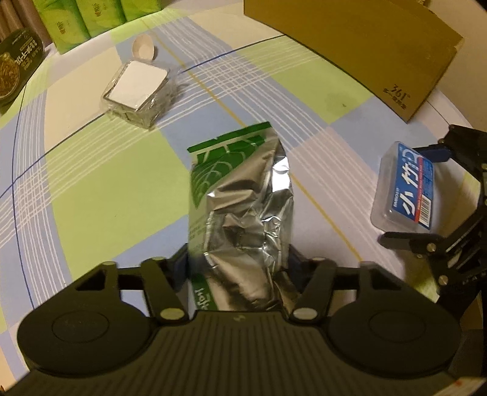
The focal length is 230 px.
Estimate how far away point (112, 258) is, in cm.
16.4
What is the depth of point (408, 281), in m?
0.156
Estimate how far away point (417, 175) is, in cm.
16.0
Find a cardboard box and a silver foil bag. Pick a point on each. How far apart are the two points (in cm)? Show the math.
Cardboard box: at (393, 46), depth ~ 17.2 cm
Silver foil bag: at (240, 199), depth ~ 13.2 cm
Gap across the image ~ 24.3 cm
Depth gap = 17.2 - 13.2 = 4.0 cm
Total distance = sqrt(gap across the image**2 + depth gap**2) = sqrt(24.3**2 + 4.0**2) = 24.6 cm
